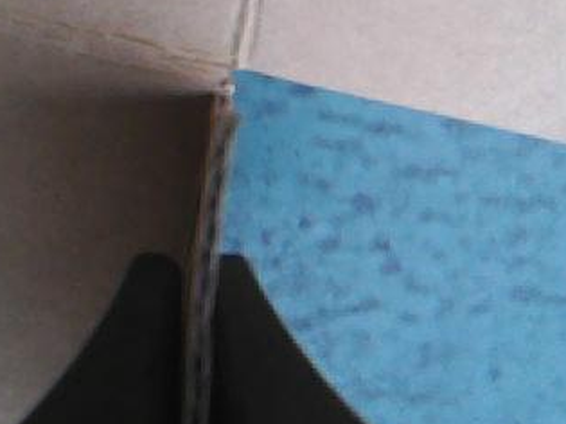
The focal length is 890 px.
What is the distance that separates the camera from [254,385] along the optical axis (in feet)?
0.292

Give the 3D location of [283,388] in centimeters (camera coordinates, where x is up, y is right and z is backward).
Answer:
(-1.7, 0.0, -8.9)

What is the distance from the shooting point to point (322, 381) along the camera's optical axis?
92mm

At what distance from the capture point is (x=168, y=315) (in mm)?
102

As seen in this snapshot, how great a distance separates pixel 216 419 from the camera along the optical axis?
0.294ft

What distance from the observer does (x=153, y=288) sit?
107 mm

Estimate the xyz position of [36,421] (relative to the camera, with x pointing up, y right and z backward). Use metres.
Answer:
(-0.019, -0.022, -0.081)

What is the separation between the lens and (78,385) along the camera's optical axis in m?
0.087

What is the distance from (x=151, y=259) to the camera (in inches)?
4.61

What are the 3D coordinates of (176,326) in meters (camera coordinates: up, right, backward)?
(-0.013, -0.012, -0.102)

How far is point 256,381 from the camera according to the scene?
9.0cm

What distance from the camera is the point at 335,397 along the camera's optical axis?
0.089m
